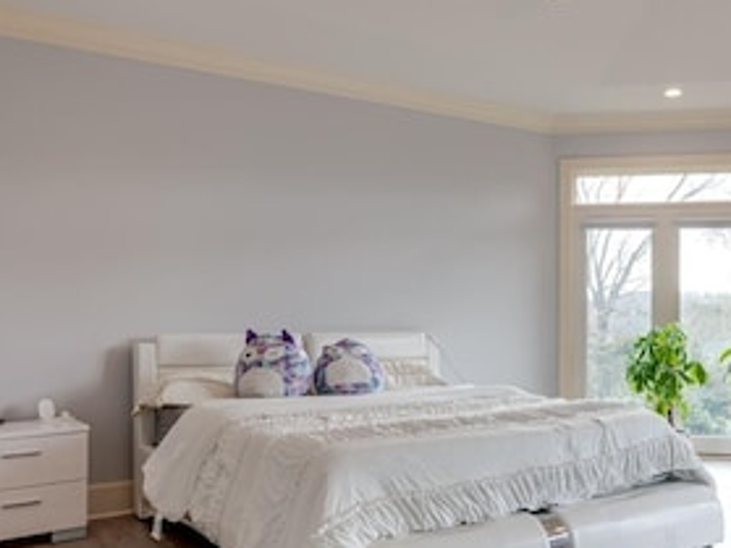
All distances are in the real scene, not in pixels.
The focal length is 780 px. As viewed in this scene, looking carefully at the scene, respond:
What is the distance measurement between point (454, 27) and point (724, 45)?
1641 millimetres

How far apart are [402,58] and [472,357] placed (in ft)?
7.33

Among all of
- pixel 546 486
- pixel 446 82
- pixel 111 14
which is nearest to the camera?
pixel 546 486

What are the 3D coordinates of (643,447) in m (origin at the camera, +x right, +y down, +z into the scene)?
(1.22, 0.76, 3.25)

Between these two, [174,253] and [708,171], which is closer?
[174,253]

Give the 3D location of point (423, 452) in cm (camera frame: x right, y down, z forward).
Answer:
(22, 65, 281)

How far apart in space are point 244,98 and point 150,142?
2.18ft

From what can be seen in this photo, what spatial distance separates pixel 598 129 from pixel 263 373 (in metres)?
3.44

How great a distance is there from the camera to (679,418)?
5.70m

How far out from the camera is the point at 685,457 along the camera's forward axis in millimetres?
3341

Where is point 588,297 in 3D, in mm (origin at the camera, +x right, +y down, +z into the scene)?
(1827, 197, 6172)

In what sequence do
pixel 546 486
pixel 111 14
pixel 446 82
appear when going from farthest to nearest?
pixel 446 82
pixel 111 14
pixel 546 486

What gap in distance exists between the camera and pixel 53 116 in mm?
4670

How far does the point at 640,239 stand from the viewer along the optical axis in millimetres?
6063

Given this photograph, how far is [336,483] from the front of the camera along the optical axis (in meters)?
2.61

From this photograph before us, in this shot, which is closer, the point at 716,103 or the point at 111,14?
the point at 111,14

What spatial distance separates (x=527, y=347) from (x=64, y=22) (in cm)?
377

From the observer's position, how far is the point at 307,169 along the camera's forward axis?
17.6 feet

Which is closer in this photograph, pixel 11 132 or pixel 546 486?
pixel 546 486

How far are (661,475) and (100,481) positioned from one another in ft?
10.2

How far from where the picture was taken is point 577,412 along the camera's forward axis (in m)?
3.36

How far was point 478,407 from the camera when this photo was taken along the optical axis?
12.1 ft

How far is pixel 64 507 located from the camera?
4133 mm
